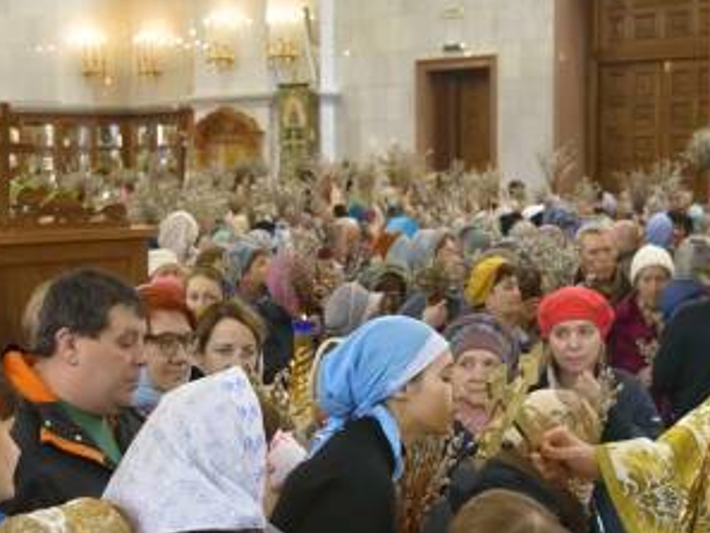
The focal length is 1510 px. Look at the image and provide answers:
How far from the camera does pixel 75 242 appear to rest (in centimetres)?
653

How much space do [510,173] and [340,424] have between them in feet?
61.9

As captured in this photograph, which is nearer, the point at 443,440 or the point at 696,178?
the point at 443,440

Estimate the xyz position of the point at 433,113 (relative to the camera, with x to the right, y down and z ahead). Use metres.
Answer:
(1.23, -2.38, 23.78)

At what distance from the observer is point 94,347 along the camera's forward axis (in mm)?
4212

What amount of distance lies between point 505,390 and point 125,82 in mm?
26185

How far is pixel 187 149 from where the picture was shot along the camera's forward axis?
25.8 meters

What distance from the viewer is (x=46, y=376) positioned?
425 cm

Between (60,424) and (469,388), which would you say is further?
(469,388)

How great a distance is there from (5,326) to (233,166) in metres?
16.7

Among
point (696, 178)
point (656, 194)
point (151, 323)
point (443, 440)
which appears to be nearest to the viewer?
point (443, 440)

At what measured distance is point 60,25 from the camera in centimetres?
2897

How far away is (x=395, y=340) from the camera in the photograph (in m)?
4.15

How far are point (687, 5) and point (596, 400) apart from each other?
1693 centimetres

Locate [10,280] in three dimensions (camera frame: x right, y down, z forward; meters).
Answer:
(-1.43, 0.06, 6.28)

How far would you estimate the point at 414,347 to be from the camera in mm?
4162

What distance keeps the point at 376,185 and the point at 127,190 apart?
121 inches

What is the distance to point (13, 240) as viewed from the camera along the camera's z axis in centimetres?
626

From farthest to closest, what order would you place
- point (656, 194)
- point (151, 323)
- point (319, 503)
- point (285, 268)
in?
point (656, 194) → point (285, 268) → point (151, 323) → point (319, 503)

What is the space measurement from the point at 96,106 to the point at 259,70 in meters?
5.53

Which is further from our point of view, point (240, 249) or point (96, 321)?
point (240, 249)

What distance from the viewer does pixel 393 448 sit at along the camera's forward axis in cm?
404

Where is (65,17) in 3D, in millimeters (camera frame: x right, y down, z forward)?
(-5486, -4703, 29013)
